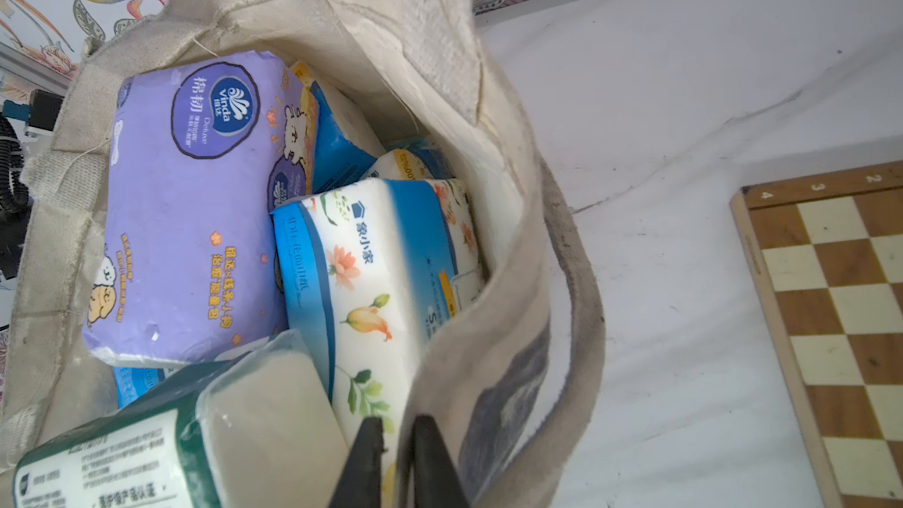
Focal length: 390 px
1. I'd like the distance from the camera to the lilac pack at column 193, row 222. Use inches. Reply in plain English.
That's 6.6 in.
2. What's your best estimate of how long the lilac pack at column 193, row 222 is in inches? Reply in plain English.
About 5.1 in, I think.
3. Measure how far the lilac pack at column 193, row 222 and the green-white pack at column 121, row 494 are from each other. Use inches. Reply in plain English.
That's roughly 3.6 in.
